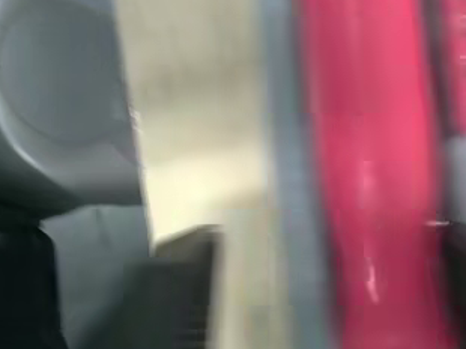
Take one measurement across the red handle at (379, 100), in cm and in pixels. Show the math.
Real span ≈ 2.2 cm
Edges: (308, 109), (429, 95)
Apparent span = √((429 - 308)² + (109 - 95)²) = 122 px
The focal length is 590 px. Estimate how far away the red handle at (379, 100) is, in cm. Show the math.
Distance = focal length · real span / apparent span = 590 · 2.2 / 122 = 10.6 cm
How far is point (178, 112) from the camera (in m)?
0.133
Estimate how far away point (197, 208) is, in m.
0.130
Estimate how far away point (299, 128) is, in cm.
11.1
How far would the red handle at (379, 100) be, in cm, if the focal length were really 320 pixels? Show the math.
Distance = focal length · real span / apparent span = 320 · 2.2 / 122 = 5.8 cm
